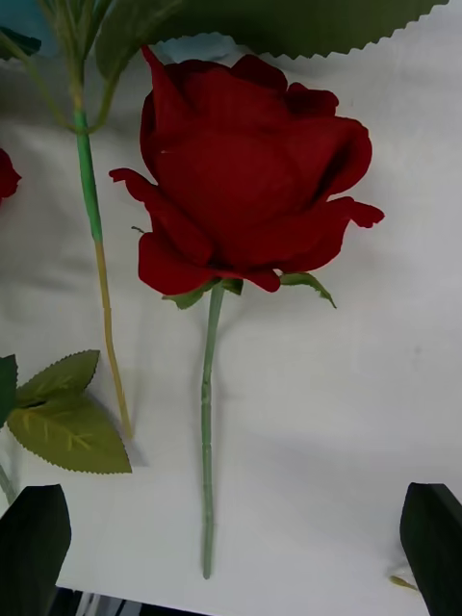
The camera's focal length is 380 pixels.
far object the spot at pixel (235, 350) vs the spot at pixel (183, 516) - the spot at pixel (183, 516)
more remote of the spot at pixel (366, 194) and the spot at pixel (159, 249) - the spot at pixel (366, 194)
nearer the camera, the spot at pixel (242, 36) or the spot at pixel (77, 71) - the spot at pixel (77, 71)
